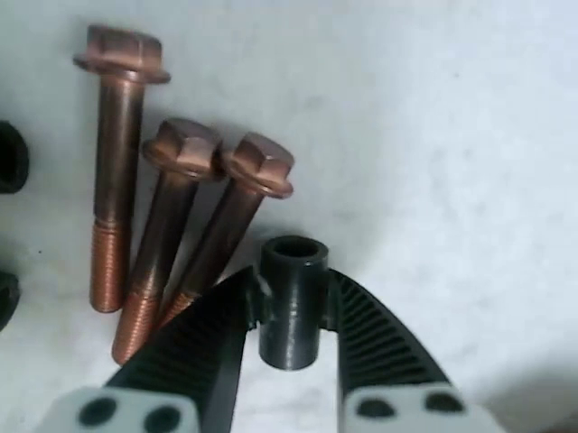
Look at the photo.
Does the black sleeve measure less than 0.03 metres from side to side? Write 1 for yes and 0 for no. 1
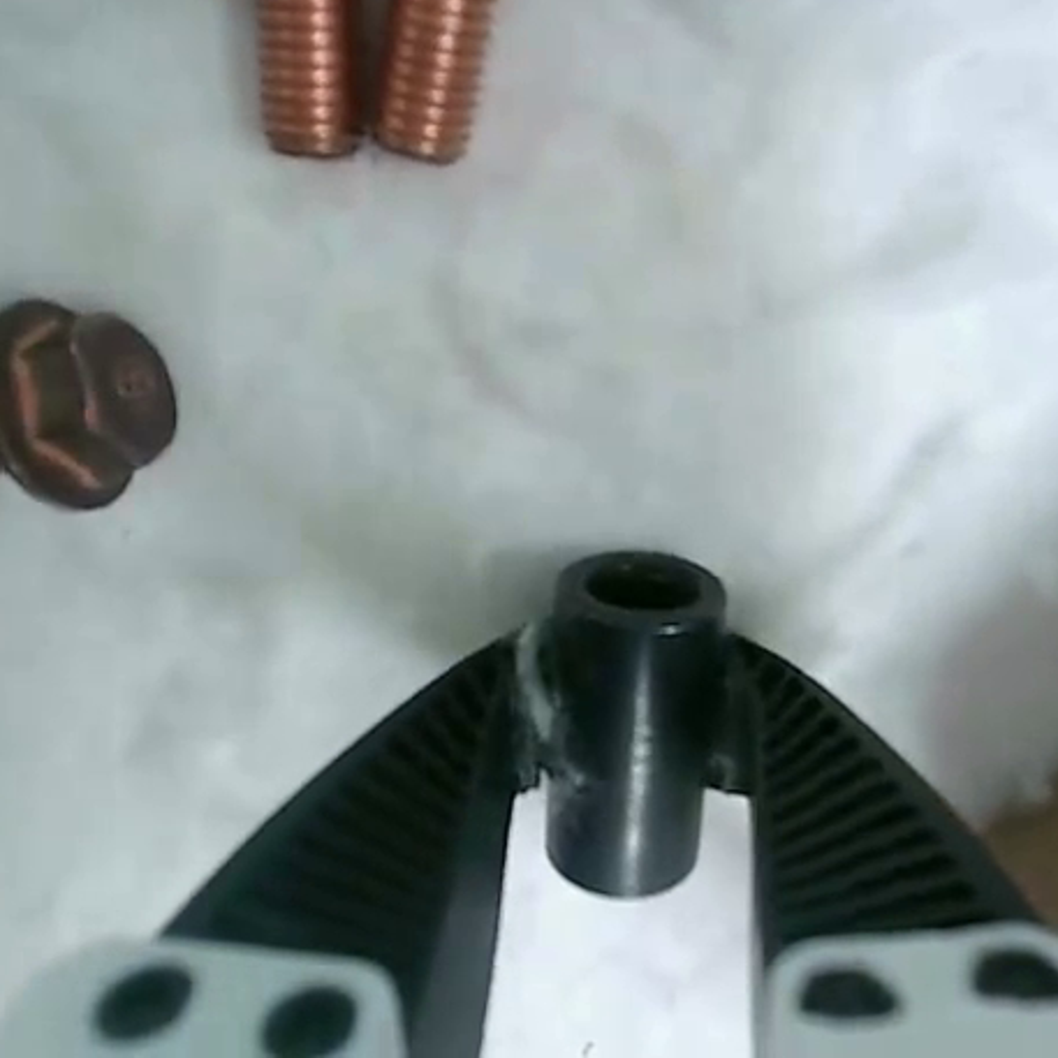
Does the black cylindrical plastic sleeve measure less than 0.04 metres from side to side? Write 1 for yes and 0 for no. 1
